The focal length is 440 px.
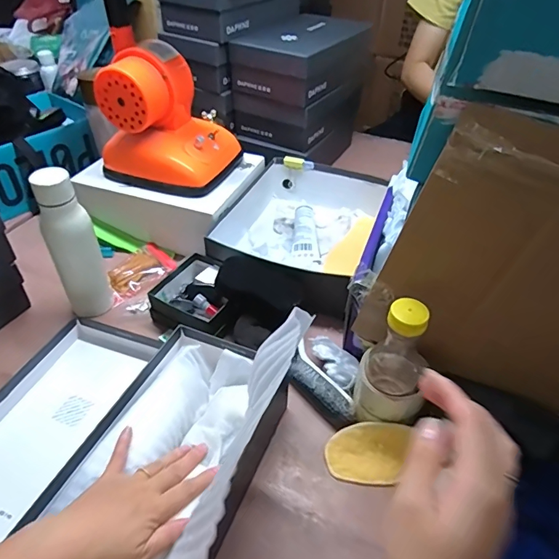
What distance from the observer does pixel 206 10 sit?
84.9 cm

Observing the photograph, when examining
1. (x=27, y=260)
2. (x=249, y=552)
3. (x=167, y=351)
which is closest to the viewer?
(x=249, y=552)

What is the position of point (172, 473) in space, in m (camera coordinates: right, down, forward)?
(-0.105, 0.190, 0.429)

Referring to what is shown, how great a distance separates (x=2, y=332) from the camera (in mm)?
676

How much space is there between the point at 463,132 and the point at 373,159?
0.787 metres

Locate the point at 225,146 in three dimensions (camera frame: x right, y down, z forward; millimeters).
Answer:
(-100, -248, 817)

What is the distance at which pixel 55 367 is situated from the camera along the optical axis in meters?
0.637

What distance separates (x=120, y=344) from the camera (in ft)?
2.107

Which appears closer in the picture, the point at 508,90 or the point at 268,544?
the point at 508,90

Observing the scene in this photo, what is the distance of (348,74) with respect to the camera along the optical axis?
95.7cm

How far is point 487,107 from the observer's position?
0.341 m

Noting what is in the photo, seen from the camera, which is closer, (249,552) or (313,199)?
(249,552)

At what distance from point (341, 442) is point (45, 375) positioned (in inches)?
16.81

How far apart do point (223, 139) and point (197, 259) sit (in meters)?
0.243

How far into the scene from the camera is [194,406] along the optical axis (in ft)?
1.776

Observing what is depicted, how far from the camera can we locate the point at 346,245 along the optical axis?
2.708 ft

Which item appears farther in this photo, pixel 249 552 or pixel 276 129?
pixel 276 129

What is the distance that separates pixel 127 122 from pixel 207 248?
0.815 feet

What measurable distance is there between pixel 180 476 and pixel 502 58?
45.9 cm

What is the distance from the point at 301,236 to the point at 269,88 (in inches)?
12.55

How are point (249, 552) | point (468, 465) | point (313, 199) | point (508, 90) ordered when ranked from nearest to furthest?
1. point (468, 465)
2. point (508, 90)
3. point (249, 552)
4. point (313, 199)

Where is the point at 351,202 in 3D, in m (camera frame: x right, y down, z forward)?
(0.156, -0.166, 0.943)

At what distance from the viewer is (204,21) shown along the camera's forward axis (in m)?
0.866
